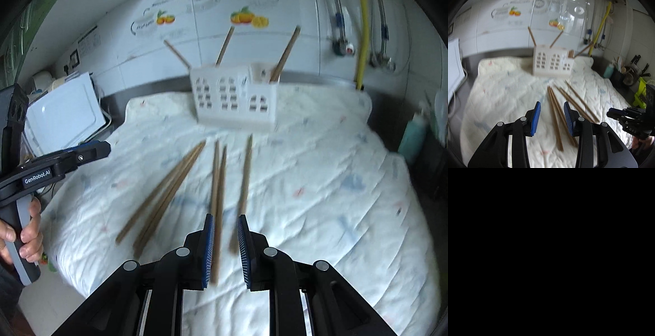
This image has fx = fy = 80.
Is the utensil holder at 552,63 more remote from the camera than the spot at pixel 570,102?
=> Yes
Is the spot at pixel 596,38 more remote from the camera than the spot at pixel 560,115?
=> Yes
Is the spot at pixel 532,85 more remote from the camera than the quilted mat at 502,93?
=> Yes
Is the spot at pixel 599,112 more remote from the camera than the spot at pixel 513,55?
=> No
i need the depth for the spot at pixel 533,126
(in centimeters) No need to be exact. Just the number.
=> 7
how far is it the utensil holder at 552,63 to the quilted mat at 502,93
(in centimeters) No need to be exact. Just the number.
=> 24
